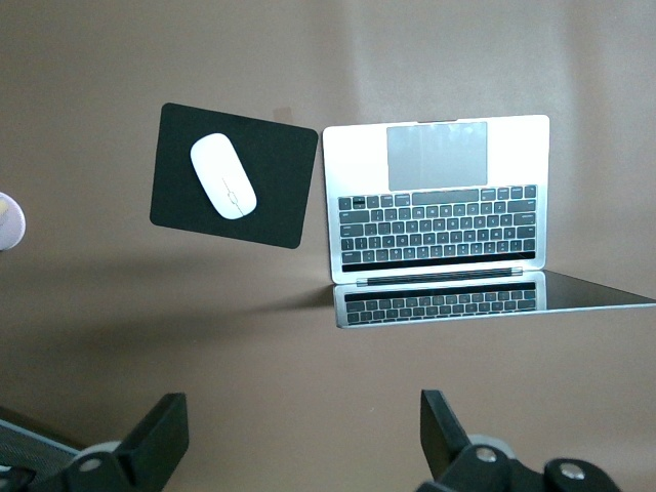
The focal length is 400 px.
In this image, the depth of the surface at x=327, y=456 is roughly 60.4 centimeters.
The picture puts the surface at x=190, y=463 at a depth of 59.9 centimeters.
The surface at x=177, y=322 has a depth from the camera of 56.1 centimeters.
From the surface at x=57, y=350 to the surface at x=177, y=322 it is 17.8 centimeters.
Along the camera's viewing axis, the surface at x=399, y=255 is 54.9 centimeters out.
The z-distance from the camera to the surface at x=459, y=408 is 59.7 centimeters.
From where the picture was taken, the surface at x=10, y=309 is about 55.0 centimeters away.
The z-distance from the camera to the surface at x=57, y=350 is 56.2 centimeters.
